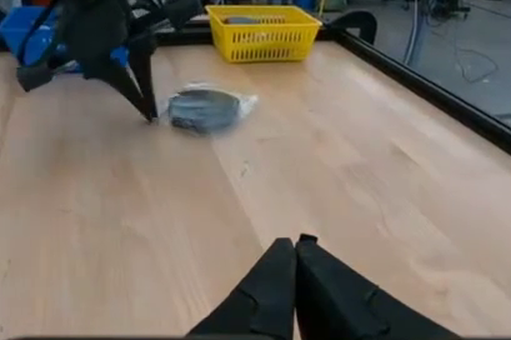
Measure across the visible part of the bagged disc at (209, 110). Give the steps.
True size: about 8.2 cm
Endpoints: (169, 101), (244, 118)
Size in the image = sqrt((244 - 169)^2 + (118 - 101)^2) = 77 px
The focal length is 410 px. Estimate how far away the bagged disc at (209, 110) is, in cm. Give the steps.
Distance from the camera = focal length * true size / size in the image = 410 * 8.2 / 77 = 43.7 cm
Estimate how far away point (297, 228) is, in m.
0.311
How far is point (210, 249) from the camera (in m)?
0.284
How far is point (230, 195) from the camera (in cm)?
33.6
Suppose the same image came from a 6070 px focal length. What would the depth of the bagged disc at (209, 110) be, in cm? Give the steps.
Distance from the camera = focal length * true size / size in the image = 6070 * 8.2 / 77 = 646.4 cm
